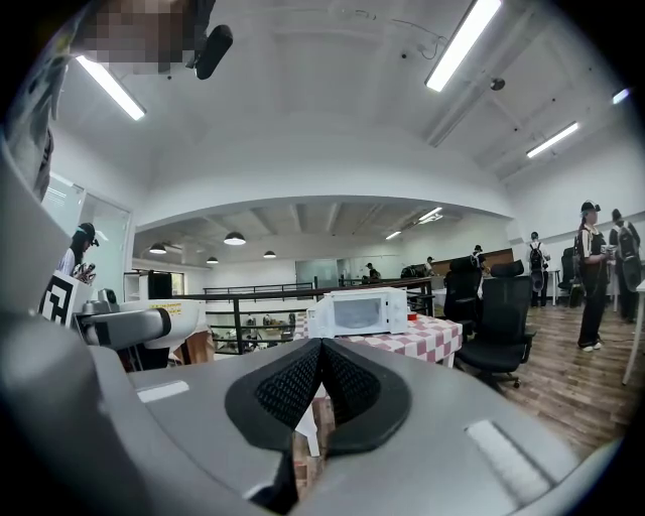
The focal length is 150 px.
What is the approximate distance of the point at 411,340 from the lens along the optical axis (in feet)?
2.175

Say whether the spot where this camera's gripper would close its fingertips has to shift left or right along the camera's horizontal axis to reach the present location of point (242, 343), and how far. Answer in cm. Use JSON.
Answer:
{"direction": "left", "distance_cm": 94.1}

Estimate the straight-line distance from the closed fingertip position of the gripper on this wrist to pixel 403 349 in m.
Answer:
0.733

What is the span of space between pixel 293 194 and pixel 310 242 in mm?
4561

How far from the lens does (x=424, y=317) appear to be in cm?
96.0

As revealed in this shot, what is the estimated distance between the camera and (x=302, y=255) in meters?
6.226

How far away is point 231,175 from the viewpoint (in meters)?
1.740

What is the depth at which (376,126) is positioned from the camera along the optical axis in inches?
80.96

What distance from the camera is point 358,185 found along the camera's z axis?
1.872 m

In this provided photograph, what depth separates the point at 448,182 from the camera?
2.064 metres

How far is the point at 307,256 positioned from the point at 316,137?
466.6 cm

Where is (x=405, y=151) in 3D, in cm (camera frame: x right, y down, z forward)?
(137.4, -181.6, 204.9)

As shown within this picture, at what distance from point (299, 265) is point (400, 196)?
5.066 meters

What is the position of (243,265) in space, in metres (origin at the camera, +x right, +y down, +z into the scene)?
(-3.321, 0.229, 5.890)

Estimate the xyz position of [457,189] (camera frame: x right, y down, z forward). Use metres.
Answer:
(2.394, -1.259, 2.066)

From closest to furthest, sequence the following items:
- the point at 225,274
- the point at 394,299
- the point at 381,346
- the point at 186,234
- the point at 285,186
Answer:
1. the point at 381,346
2. the point at 394,299
3. the point at 285,186
4. the point at 186,234
5. the point at 225,274

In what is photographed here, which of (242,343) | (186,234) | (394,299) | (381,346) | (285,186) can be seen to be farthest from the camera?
(186,234)

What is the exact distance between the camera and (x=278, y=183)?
69.94 inches

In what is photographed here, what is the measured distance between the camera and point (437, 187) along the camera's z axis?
2.016 meters

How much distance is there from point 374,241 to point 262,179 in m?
5.730

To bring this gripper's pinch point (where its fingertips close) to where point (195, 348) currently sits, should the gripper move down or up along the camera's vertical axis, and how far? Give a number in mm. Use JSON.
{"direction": "down", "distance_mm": 816}

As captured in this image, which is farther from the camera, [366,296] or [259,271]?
[259,271]

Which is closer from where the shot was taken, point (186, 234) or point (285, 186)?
point (285, 186)

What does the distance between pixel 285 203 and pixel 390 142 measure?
201.8 centimetres

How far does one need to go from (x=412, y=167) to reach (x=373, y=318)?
242.3 cm

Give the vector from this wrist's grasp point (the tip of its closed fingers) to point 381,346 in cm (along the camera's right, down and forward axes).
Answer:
(29.0, 36.8, 55.4)
